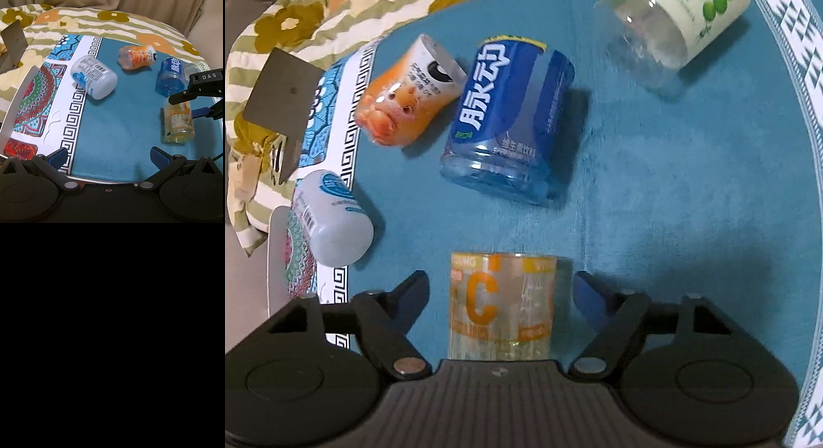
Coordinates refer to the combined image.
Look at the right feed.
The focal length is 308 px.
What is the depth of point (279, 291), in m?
0.300
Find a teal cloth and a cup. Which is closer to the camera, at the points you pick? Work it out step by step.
Teal cloth: pixel (680, 198), depth ≈ 15.7 cm
Cup: pixel (502, 306), depth ≈ 13.2 cm
Depths: 13.2 < 15.7
Closer: cup
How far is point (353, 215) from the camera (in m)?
0.227
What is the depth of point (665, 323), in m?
0.079
